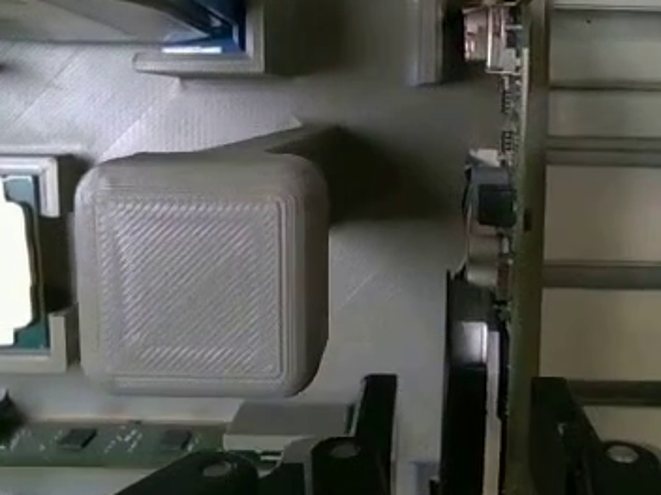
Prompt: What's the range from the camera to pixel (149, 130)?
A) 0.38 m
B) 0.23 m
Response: B) 0.23 m

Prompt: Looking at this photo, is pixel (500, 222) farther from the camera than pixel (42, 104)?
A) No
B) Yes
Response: A) No

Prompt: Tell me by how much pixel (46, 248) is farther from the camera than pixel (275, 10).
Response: 0.04 m

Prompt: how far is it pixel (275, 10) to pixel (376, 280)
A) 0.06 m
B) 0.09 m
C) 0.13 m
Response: B) 0.09 m

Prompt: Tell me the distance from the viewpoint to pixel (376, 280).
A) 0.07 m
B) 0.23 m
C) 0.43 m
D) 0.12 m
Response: B) 0.23 m

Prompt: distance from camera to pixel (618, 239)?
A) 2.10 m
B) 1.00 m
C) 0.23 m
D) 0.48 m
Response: C) 0.23 m

